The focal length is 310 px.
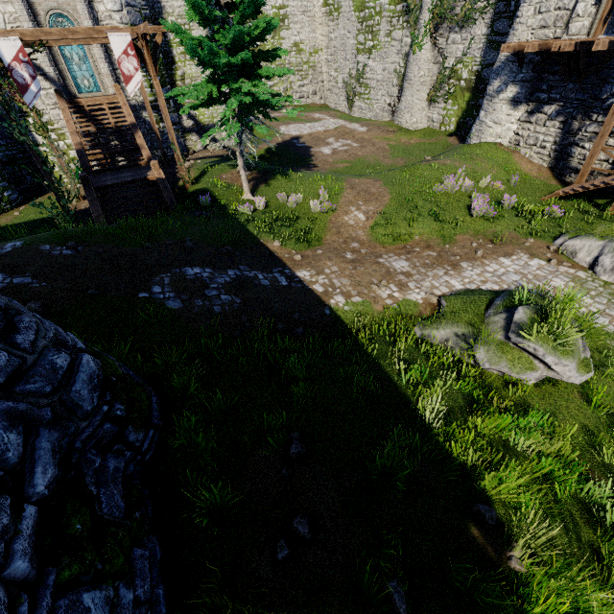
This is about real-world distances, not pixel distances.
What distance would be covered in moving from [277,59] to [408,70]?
1584cm

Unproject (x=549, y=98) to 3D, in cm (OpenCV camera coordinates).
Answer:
(1376, -1185, 1744)

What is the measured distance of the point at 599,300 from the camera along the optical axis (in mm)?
10031

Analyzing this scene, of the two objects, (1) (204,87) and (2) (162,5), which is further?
(2) (162,5)

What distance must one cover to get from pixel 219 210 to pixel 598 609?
605 inches

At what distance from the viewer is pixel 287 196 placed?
16.7 meters

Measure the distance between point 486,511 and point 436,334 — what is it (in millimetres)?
5082

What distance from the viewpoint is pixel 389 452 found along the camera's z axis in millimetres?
5352

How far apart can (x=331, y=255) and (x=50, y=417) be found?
33.2 ft

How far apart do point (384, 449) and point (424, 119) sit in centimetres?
3066

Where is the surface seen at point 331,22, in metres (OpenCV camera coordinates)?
(2.63, -30.63, 33.06)

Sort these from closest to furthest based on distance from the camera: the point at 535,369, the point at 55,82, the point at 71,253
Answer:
the point at 535,369 < the point at 71,253 < the point at 55,82

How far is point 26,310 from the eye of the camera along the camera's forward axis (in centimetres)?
399

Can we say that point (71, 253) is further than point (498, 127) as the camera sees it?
No

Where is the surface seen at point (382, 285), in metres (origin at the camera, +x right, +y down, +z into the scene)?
(2.64, -0.76, 10.75)

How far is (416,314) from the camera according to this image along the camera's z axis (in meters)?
9.98

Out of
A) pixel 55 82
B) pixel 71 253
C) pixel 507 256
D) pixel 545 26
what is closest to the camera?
pixel 71 253

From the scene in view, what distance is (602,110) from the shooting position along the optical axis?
1535 centimetres

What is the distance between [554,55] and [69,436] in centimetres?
2558

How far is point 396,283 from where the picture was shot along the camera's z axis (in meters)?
11.0

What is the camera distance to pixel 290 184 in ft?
57.7

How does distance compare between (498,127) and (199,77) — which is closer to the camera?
(498,127)

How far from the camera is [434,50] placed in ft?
80.8
